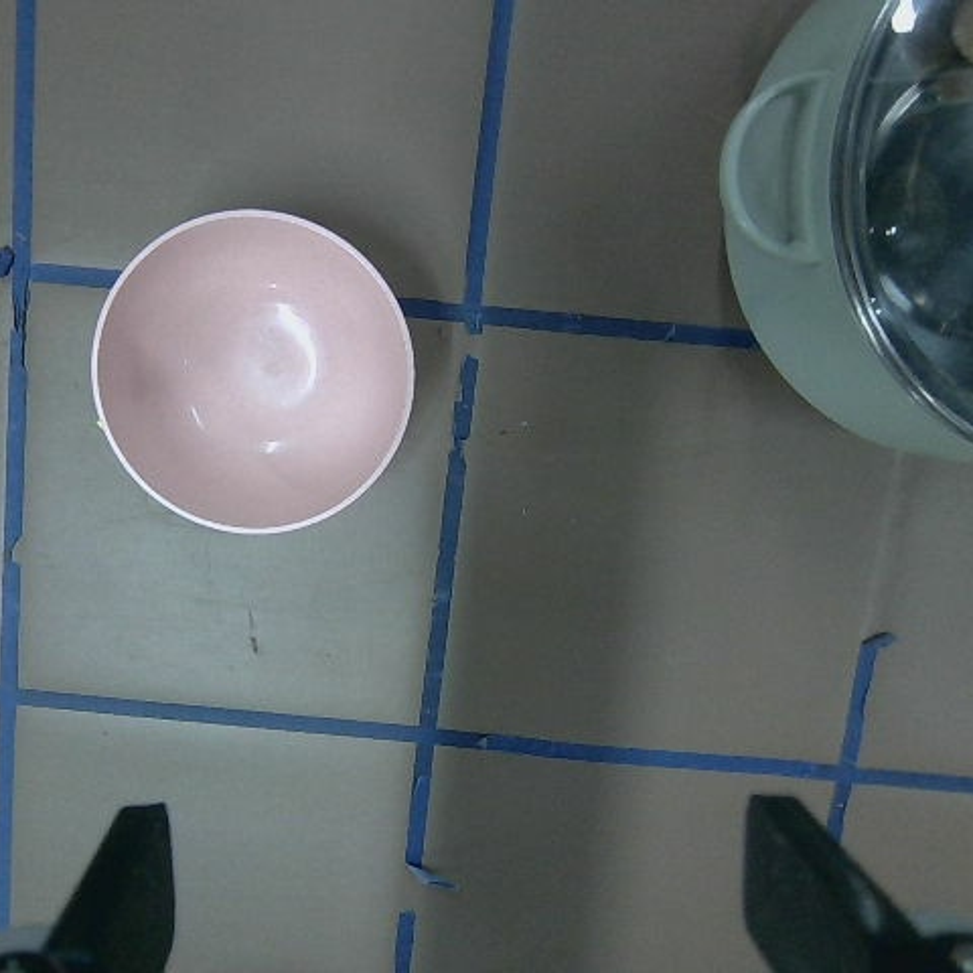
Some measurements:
| in-plane offset from the tool axis to the lid | right 242 mm / up 191 mm |
| tool-frame planar end effector move to the pink bowl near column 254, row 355 | left 78 mm / up 92 mm |
| fingertips to the pink bowl along approach axis | 343 mm |
| distance from camera to the lid | 431 mm |
